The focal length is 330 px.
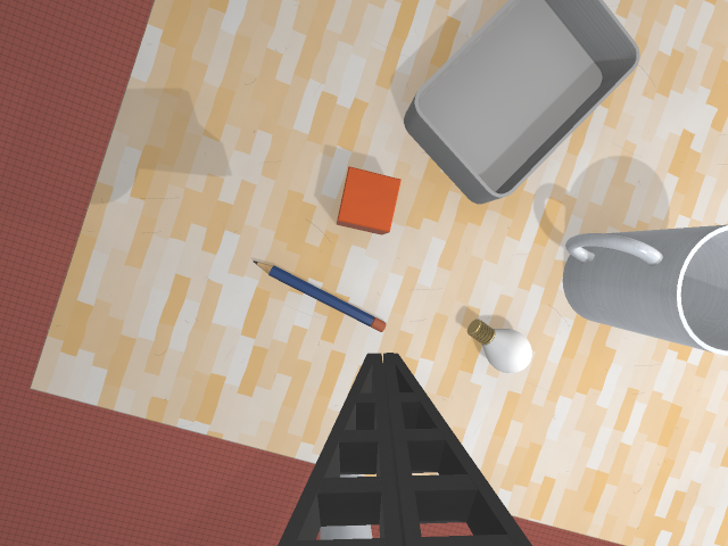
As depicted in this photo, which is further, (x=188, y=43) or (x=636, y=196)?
(x=636, y=196)

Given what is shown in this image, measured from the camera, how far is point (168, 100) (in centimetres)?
27.0

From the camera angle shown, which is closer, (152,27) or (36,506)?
(152,27)

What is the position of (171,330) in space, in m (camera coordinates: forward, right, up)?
(0.281, -0.164, -0.049)

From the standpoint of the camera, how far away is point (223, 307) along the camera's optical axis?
284 millimetres

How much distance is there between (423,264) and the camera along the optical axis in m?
0.300

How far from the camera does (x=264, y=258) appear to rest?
11.23 inches

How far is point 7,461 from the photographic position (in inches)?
40.87

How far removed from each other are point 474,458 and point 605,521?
0.521 feet

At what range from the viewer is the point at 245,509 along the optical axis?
112.5 cm

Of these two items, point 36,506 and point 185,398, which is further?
point 36,506

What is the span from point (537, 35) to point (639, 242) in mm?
206

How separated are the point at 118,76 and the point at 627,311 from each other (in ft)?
4.465

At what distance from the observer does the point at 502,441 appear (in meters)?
0.319

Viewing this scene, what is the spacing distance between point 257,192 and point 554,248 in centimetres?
27.6

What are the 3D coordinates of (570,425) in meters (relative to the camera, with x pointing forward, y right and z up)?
(0.325, 0.203, -0.150)

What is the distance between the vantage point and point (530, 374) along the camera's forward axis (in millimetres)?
317

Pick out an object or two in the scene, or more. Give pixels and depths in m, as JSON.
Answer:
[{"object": "bulb", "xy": [502, 346], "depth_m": 0.278}, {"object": "tray", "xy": [519, 91], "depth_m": 0.296}, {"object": "pencil", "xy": [322, 296], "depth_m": 0.283}, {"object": "cube", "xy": [369, 201], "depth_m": 0.250}, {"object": "mug", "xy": [654, 283], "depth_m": 0.226}]
